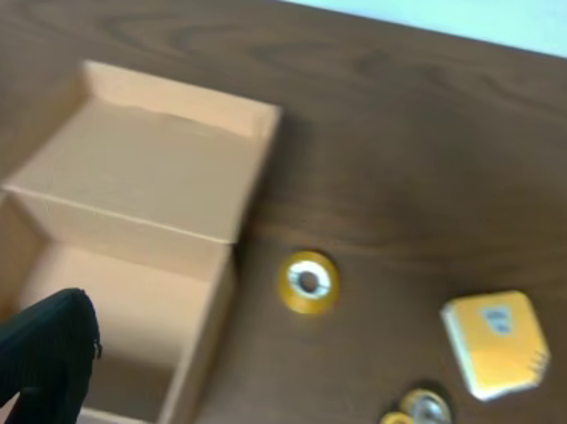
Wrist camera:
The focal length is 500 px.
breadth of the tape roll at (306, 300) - 0.055 m.
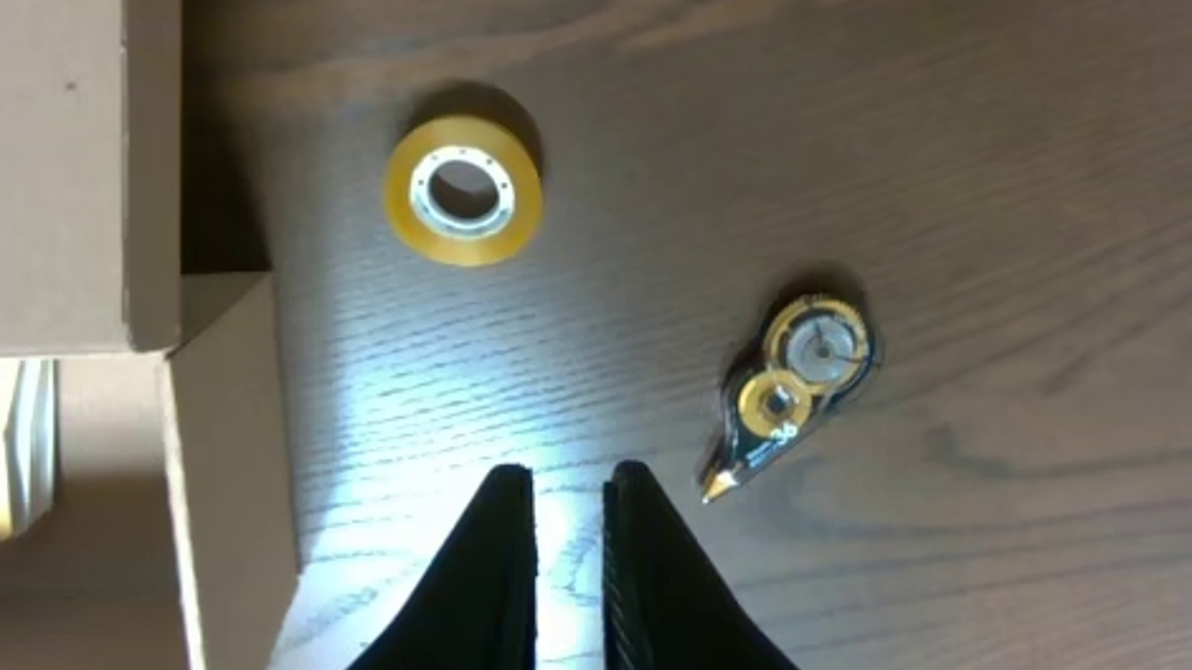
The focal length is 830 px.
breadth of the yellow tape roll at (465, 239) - 0.054 m.
